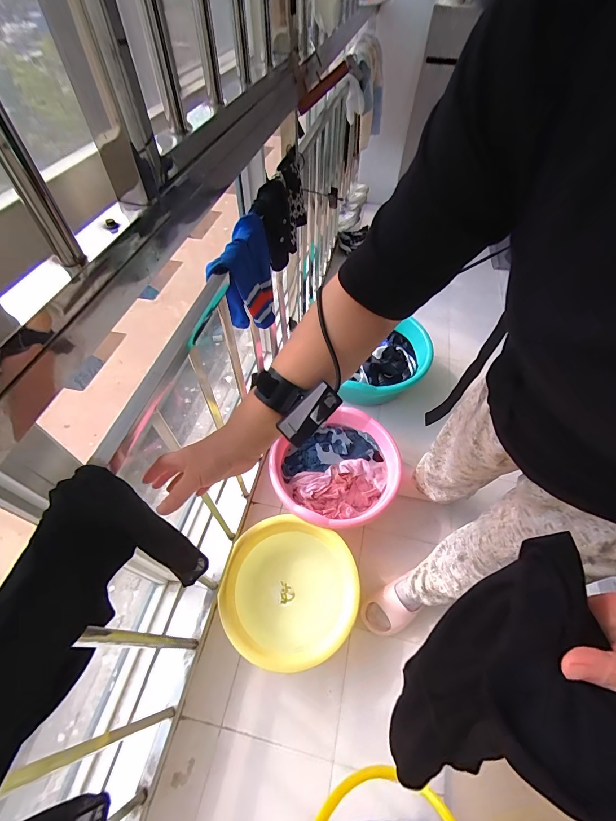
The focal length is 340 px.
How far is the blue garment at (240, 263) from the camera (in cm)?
72.0
